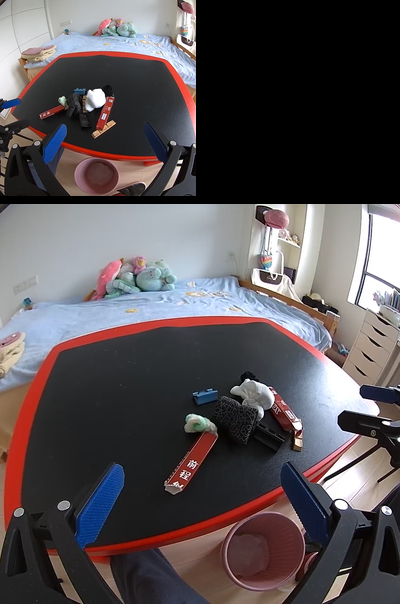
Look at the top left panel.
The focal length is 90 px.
Measure the straight-line distance from the white sock at (96, 99) to the patterned black sock at (73, 104). Answer in cm. Format: JSON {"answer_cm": 5.4}
Measure the straight-line distance from the pink bin at (97, 175) to the black holder at (85, 119). Answer in cm. Format: JSON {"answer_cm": 48.8}
Measure the straight-line distance from pixel (130, 98) to pixel (52, 109). Answer in cm. Format: JSON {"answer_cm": 22.0}
Measure the straight-line distance from pixel (49, 83) to pixel (161, 117). Answer in cm. Format: JSON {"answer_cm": 41.6}
Measure the straight-line distance from pixel (126, 98) to pixel (91, 154). Answer in cm. Format: JSON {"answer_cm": 17.4}
